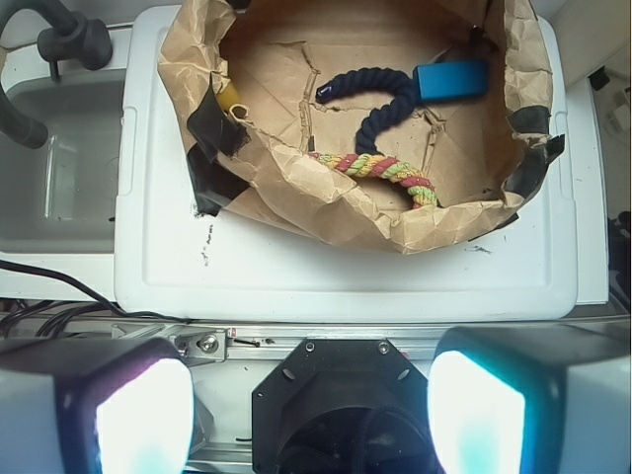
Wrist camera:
- distance from camera to the white board @ (346, 268): 292 mm
- the point at (50, 82) minus the point at (562, 267) depth: 43 mm
- depth reading for the point at (27, 89): 333 mm
- the point at (145, 26) depth value: 313 mm
- the point at (499, 262) range from camera: 290 mm
- the point at (574, 167) z-depth: 293 mm
